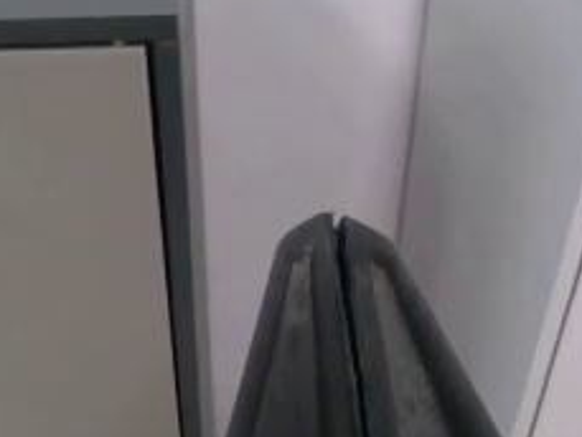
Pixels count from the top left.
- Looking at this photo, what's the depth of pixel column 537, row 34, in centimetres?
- 40 cm
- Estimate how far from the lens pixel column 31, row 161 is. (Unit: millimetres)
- 326 mm
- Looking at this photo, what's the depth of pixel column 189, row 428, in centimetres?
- 42 cm
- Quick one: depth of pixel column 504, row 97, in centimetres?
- 44 cm
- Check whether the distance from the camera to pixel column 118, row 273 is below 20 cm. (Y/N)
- N
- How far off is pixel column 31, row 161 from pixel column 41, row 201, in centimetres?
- 2 cm
